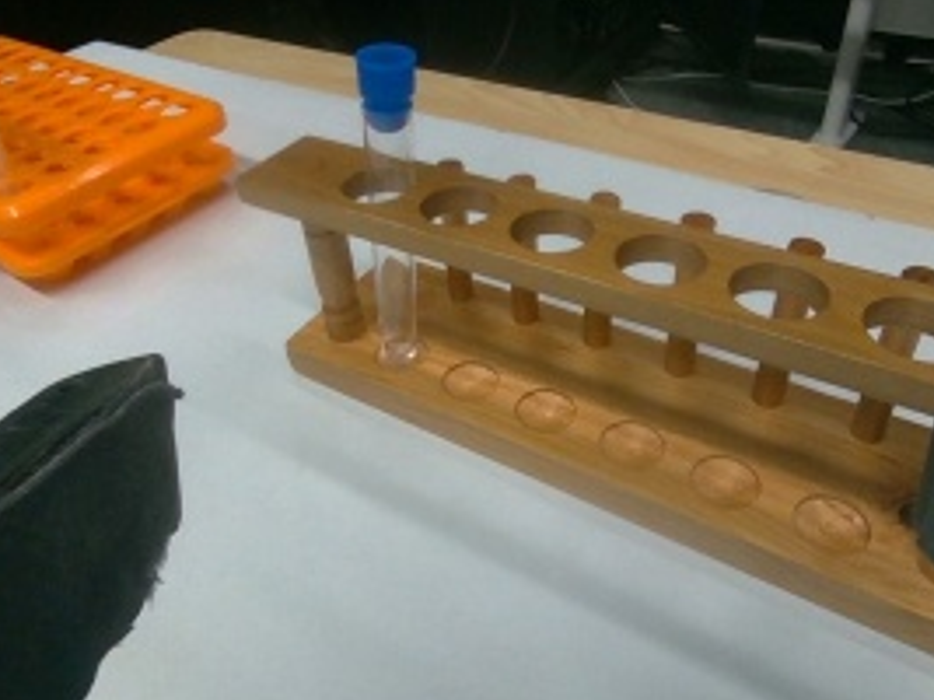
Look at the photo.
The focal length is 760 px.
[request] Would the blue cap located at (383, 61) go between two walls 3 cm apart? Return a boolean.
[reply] True
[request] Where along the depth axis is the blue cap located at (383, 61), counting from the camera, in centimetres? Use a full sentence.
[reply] The camera sees the blue cap located at (383, 61) at a depth of 20 cm.
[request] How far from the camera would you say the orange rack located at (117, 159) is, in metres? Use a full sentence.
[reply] Relative to the camera, the orange rack located at (117, 159) sits at a depth of 0.35 m.
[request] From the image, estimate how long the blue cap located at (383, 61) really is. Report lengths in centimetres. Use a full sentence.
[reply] Judging from the image, the blue cap located at (383, 61) is about 2 cm long.
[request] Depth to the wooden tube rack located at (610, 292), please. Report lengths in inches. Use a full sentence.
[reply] The range from the camera to the wooden tube rack located at (610, 292) is 7 in.
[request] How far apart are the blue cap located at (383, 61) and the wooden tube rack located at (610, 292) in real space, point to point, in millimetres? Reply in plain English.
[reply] Straight-line distance, the blue cap located at (383, 61) to the wooden tube rack located at (610, 292): 86 mm.
